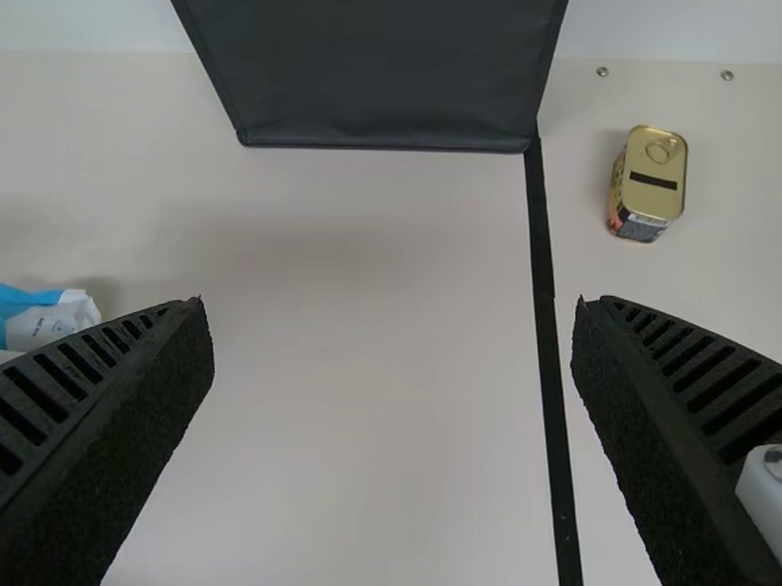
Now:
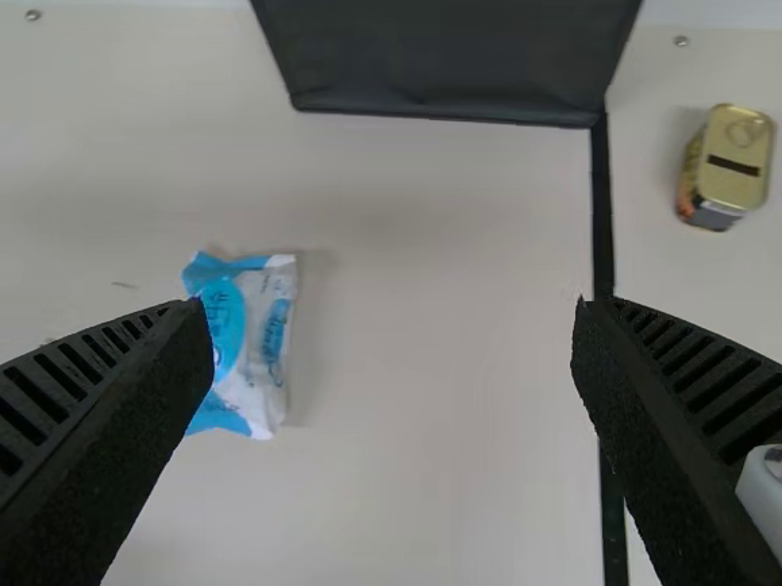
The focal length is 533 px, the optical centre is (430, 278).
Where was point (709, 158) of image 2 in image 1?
[631, 175]
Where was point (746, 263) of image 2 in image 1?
[673, 270]
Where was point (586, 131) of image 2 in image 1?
[520, 155]
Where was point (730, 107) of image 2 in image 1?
[646, 128]
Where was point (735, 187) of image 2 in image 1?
[656, 200]
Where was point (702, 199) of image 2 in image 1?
[629, 212]
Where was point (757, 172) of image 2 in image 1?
[674, 186]
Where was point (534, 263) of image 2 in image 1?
[477, 280]
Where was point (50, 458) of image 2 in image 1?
on the gripper
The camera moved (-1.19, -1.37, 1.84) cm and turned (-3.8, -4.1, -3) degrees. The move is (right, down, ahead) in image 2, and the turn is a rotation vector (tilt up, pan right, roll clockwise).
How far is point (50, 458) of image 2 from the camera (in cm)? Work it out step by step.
Match in image 1: it moves with the camera, so can't triangulate
Depth by eye ≈ 6.8 cm
